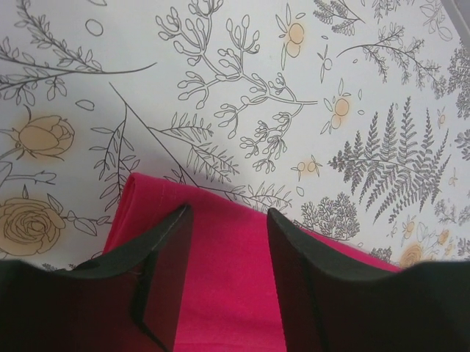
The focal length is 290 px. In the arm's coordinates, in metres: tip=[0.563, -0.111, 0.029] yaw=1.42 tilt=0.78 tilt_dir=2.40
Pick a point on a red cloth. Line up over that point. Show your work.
Red cloth: at (230, 313)
Going straight down, the gripper lands at: (221, 210)
Error right in the image ≈ 0.005 m
Error up in the image ≈ -0.067 m
Image right, in the arm's axes = (cos(yaw), sin(yaw)) = (cos(1.42), sin(1.42)) = (0.150, 0.989)
Image up, in the arm's axes = (-sin(yaw), cos(yaw)) = (-0.989, 0.150)
Move = error right × image right + error up × image up = 0.005 × (0.150, 0.989) + (-0.067) × (-0.989, 0.150) = (0.067, -0.005) m
Goal = tip + move = (0.563, -0.111) + (0.067, -0.005) = (0.630, -0.116) m
Length of the move = √(0.067² + (-0.005)²) = 0.067 m
Lined up before moving (within 0.02 m)? 0.067 ≥ 0.02, so no
